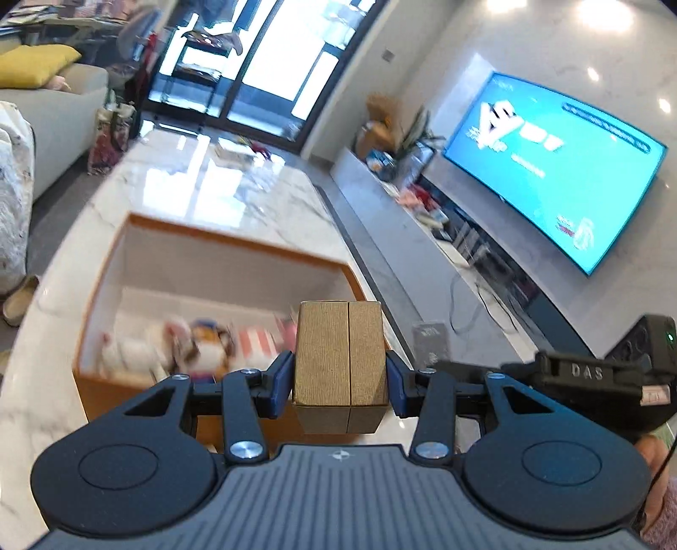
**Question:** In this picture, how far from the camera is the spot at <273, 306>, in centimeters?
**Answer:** Approx. 44.4 centimeters

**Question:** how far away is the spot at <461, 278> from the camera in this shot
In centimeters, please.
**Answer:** Approx. 137.0 centimeters

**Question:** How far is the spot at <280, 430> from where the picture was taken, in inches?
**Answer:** Approx. 9.6 inches

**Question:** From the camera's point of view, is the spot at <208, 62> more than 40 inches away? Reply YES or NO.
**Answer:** YES

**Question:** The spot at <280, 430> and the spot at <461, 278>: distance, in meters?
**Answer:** Approx. 1.287 meters

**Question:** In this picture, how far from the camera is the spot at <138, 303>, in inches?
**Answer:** Approx. 13.4 inches

